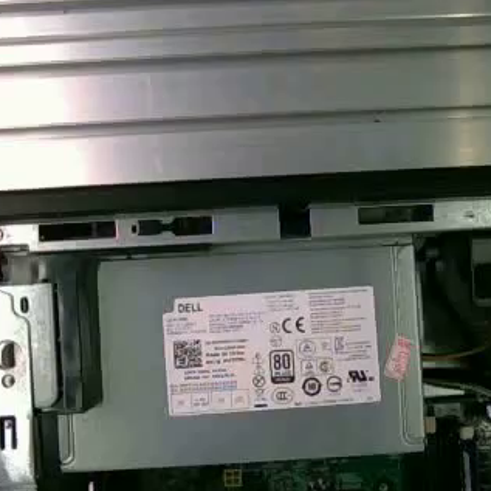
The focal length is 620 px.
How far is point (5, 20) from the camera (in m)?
0.38
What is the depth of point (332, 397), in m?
0.22
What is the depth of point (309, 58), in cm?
38.7
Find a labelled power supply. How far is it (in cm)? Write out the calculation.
Location: (245, 364)
Endpoints: (101, 363), (393, 346)
Span in the image = sqrt((393 - 101)^2 + (363 - 346)^2) = 292 px
Real span: about 10.6 cm
Depth = focal length * real span / span in the image = 620 * 10.6 / 292 = 22.5 cm
